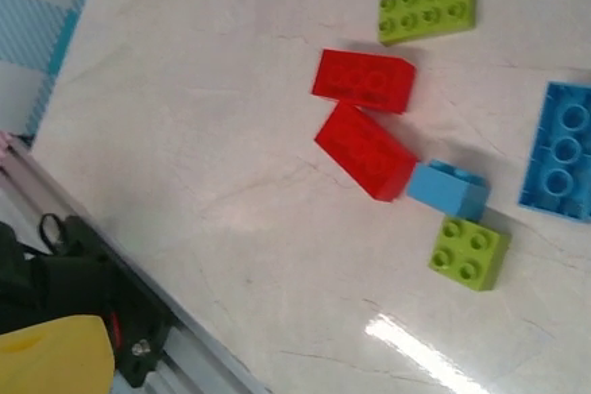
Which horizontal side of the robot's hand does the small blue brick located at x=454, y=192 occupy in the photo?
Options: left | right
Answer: right
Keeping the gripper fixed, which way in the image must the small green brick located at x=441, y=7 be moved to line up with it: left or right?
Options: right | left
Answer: left
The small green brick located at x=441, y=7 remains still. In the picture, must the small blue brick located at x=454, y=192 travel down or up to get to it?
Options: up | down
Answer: up
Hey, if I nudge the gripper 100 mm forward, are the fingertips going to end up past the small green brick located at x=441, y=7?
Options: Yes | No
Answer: No
